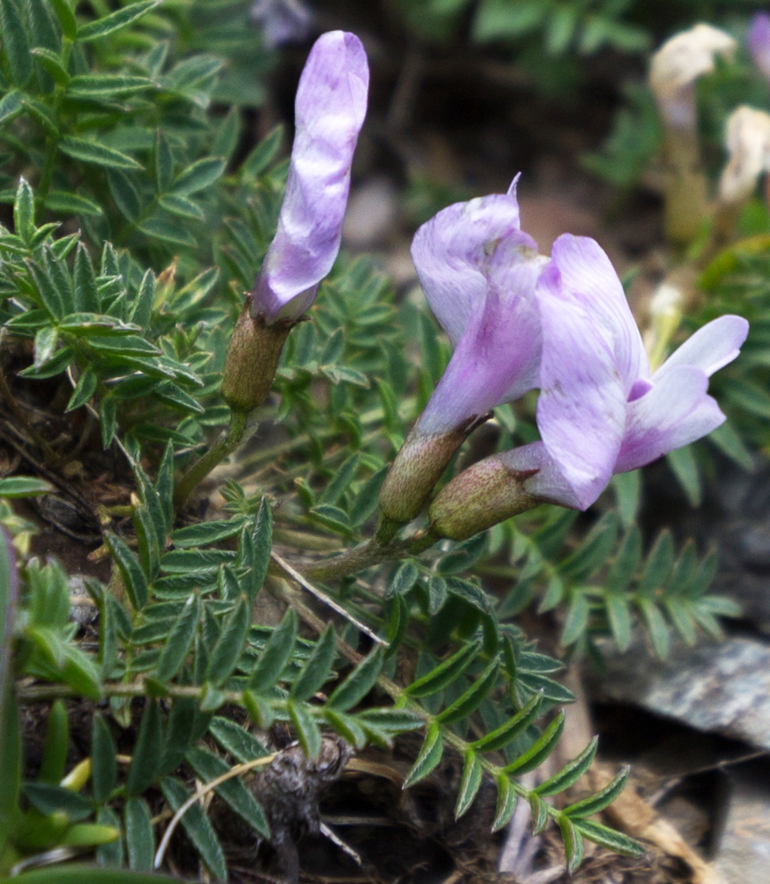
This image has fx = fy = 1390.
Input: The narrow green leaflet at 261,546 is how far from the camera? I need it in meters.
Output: 0.083 meters
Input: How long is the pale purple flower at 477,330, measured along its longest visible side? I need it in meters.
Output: 0.020 meters
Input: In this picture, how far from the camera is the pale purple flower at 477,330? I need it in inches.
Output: 3.1 inches
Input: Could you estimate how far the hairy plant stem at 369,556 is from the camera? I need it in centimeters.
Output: 8.5 centimeters
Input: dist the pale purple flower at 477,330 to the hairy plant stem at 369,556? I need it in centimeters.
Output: 1.6 centimeters
